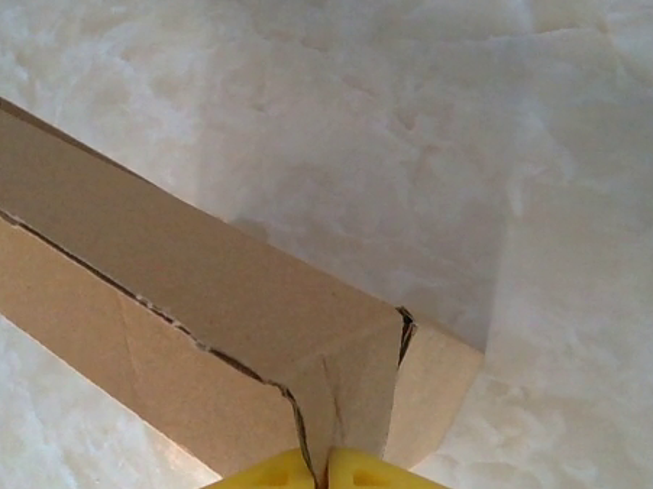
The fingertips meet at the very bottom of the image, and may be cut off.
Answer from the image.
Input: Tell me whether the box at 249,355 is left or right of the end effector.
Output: left
